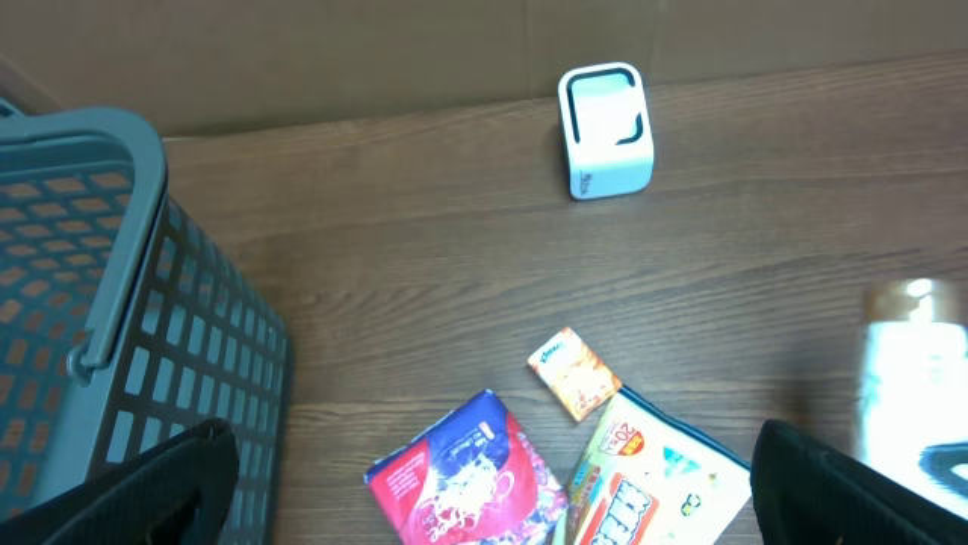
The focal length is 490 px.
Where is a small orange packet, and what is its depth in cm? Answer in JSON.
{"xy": [566, 364], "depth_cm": 46.1}
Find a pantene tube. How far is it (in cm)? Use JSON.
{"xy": [912, 407], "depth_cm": 30.9}
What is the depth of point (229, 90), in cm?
63.0
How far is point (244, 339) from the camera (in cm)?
40.2
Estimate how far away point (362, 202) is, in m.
0.601
